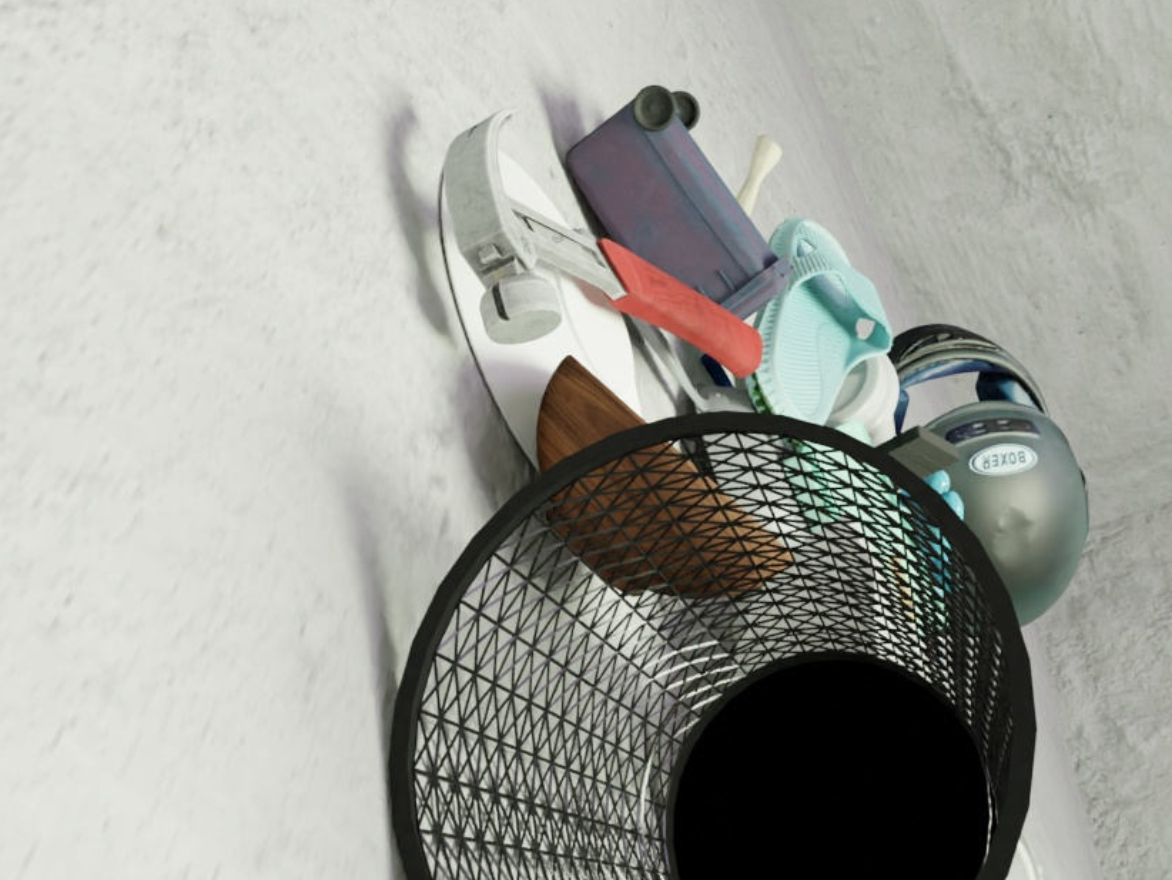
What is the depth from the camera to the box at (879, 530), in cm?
101.4
